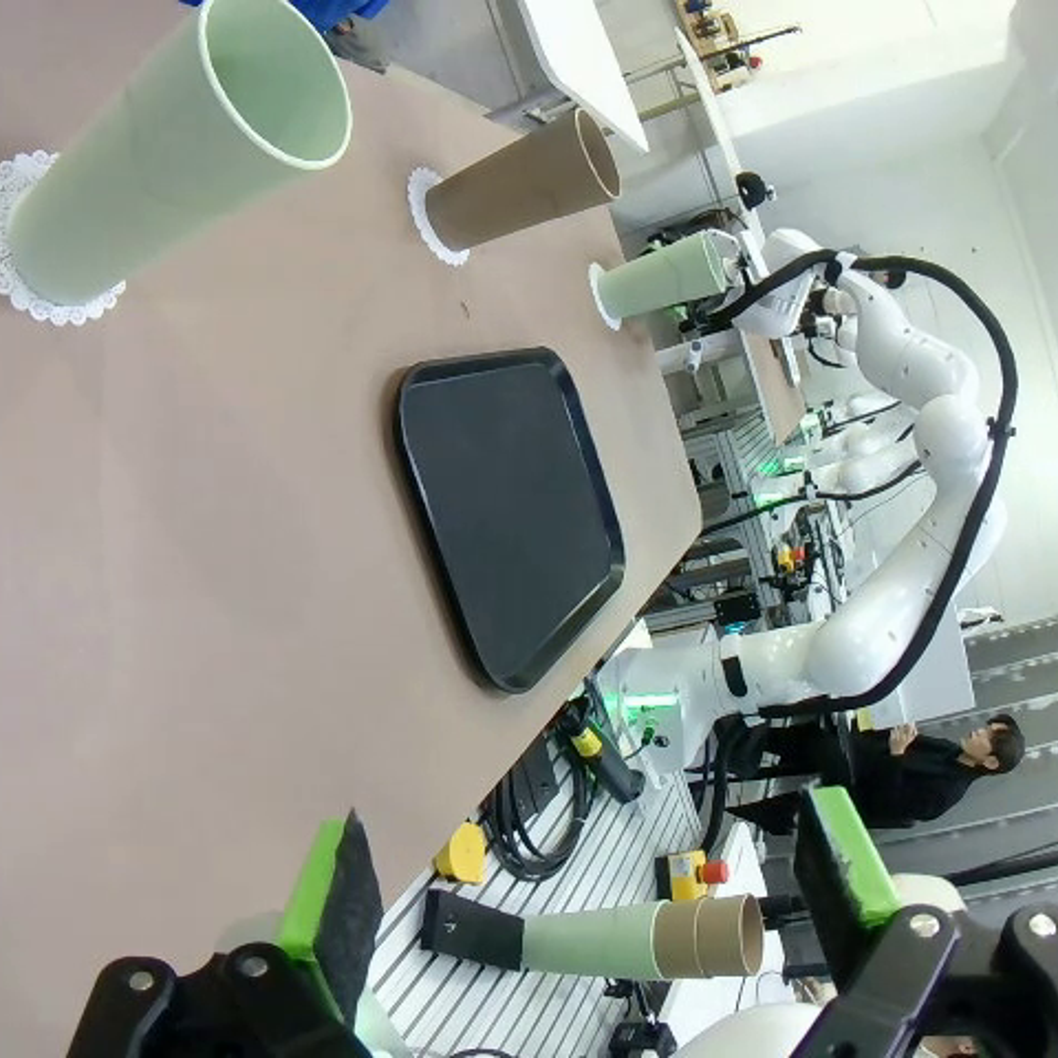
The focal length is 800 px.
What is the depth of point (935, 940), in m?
0.087
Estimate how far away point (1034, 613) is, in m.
5.290
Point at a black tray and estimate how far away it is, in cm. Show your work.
Position in the image: (492, 428)
Edges: (469, 359), (561, 653)
Apparent size = √((561 − 469)² + (653 − 359)²) = 308 px
Real size ≈ 26.3 cm
Depth = focal length × real size ÷ apparent size = 800 × 26.3 ÷ 308 = 68.3 cm
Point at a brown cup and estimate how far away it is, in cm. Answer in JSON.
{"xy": [549, 175], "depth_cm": 59.9}
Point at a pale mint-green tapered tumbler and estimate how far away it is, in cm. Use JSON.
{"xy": [184, 166], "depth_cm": 24.0}
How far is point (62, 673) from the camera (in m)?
0.281
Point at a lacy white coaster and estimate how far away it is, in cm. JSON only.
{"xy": [16, 175], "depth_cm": 28.4}
